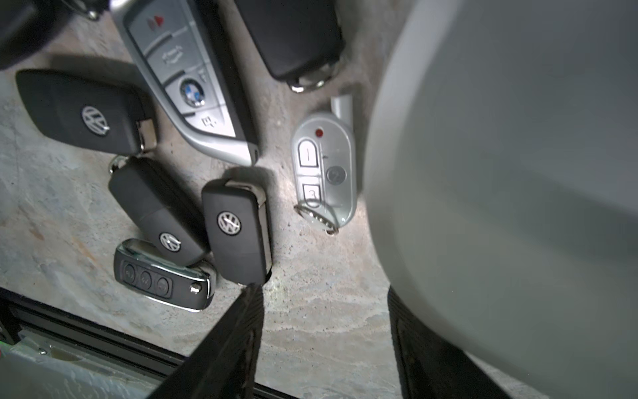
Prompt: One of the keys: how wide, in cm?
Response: 3.5 cm

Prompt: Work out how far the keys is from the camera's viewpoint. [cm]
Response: 12.3 cm

